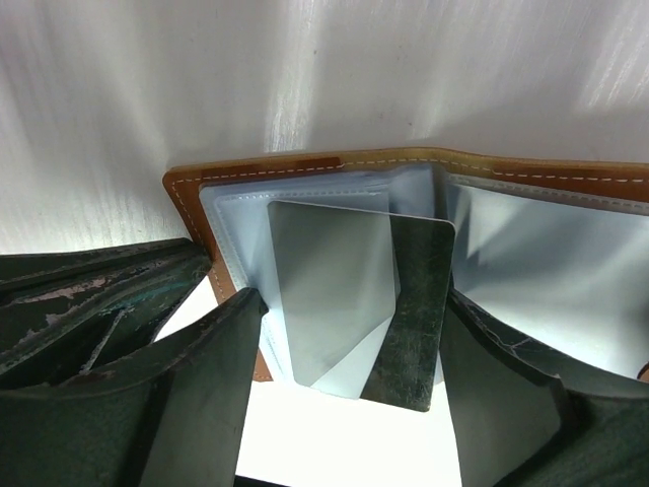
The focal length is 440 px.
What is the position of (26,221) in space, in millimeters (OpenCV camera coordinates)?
(-110, -8, 168)

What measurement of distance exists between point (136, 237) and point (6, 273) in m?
0.056

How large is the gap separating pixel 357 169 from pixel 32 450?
0.097 meters

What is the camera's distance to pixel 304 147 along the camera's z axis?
0.420 ft

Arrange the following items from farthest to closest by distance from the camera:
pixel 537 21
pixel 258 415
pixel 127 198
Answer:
pixel 258 415
pixel 127 198
pixel 537 21

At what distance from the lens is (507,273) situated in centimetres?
12.7

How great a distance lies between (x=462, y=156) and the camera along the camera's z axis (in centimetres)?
11.8

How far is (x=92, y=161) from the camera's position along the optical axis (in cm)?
14.5

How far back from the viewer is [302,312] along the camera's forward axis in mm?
151

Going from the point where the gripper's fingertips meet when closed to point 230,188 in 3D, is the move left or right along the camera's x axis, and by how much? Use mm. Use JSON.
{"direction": "left", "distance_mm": 36}

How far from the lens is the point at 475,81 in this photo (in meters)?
0.107

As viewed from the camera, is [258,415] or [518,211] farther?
[258,415]

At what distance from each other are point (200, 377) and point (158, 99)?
8.1 centimetres

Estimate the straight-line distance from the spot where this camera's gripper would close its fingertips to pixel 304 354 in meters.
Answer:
0.030

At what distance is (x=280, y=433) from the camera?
0.776 feet

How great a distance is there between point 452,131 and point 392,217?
0.029m

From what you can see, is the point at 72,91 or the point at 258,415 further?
the point at 258,415

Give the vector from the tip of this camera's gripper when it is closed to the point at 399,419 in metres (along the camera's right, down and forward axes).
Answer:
(0.029, 0.067, 0.059)

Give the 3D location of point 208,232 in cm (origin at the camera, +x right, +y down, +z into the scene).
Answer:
(-3.9, -0.4, 15.0)

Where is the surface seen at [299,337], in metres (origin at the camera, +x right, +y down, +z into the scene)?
(-0.009, 0.034, 0.157)

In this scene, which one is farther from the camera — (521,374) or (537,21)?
(537,21)

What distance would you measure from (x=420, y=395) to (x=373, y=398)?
0.018 metres

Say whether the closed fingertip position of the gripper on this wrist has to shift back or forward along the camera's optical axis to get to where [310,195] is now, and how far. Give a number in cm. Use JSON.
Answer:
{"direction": "back", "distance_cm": 1.9}

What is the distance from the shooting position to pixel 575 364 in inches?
3.11

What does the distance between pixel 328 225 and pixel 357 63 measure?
46 mm

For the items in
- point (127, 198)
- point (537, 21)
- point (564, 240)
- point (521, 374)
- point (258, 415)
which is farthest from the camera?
point (258, 415)

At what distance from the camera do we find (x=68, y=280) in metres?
0.117
